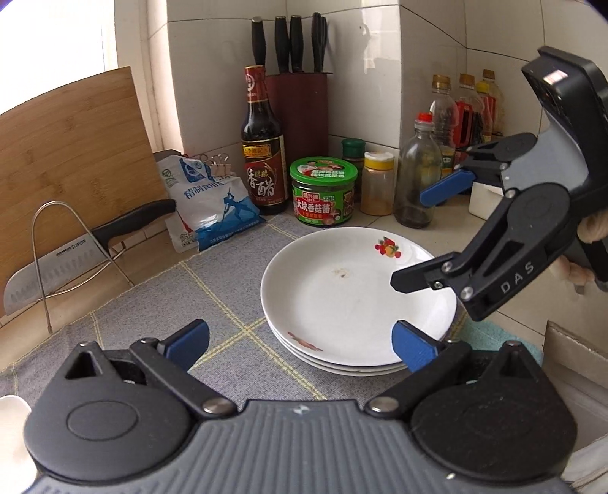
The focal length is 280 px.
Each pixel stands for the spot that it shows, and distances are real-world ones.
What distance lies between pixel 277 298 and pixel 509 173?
0.726 ft

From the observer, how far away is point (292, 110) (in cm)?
41.6

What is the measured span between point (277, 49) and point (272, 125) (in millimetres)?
175

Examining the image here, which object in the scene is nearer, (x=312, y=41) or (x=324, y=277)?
(x=324, y=277)

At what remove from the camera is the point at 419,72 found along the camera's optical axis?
14.37 inches

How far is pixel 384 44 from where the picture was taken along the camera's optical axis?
1.101 ft

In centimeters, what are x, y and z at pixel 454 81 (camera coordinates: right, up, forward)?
(33.1, 37.3, 45.6)

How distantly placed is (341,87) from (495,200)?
1.083 feet

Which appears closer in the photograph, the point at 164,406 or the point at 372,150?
the point at 164,406

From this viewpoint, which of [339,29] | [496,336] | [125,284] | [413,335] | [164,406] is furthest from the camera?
[339,29]

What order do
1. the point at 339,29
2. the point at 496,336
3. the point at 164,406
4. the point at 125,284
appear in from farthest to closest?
1. the point at 339,29
2. the point at 125,284
3. the point at 496,336
4. the point at 164,406

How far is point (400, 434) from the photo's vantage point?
45 mm

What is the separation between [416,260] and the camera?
0.29m

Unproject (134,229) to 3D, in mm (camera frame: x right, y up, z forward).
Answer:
(-220, 35, 328)

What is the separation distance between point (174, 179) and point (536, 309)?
0.53 meters

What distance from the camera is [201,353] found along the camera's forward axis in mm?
128

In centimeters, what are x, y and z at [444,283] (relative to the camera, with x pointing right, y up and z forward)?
(8.2, -1.6, 14.5)

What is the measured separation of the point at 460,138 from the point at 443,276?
17.89 inches

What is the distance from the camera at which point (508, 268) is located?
0.340ft

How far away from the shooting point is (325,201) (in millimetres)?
399

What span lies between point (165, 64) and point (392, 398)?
1.681 ft

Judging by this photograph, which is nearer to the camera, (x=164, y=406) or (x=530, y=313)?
(x=164, y=406)

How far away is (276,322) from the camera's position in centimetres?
22.7
